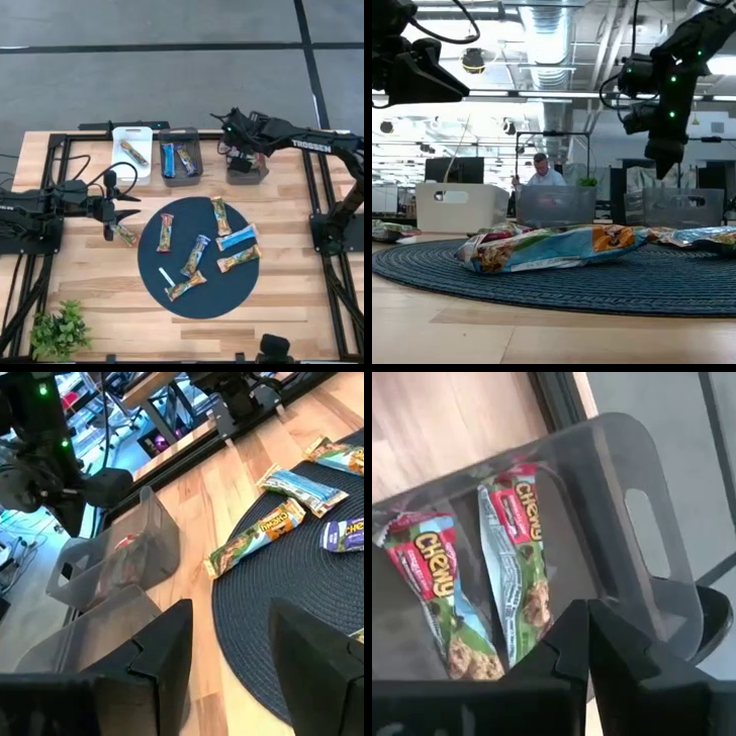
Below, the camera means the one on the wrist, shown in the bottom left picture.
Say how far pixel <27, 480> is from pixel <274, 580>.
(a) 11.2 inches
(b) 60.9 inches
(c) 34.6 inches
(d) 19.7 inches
a
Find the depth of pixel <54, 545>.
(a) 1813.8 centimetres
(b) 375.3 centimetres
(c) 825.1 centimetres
b
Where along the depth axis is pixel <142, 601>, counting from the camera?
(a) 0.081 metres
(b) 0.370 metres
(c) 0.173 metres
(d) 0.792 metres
b
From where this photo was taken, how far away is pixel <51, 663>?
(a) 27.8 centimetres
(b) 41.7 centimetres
b
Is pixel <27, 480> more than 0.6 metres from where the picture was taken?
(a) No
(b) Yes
a
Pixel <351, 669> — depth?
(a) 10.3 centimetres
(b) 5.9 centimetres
b
